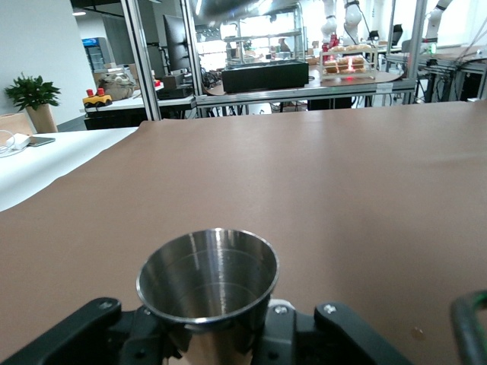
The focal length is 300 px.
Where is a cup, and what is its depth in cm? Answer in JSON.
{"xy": [208, 281], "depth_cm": 17.2}
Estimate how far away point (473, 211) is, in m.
0.406
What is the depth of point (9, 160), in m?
0.887
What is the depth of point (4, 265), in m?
0.393
